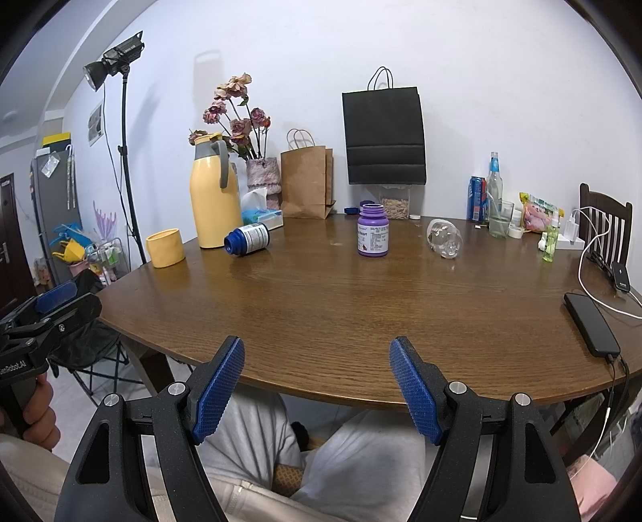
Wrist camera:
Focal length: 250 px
Does pixel 381,385 fall at a range of less than 0.09 m from the camera? Return a boolean. Answer: false
What is the distance between the purple bottle at 373,235 and pixel 285,375, measured point to point? Give it in meters. Answer: 0.325 m
Work out how far pixel 431,188 is from the camera's viewpoint. Give it in meters. Answer: 0.784 m
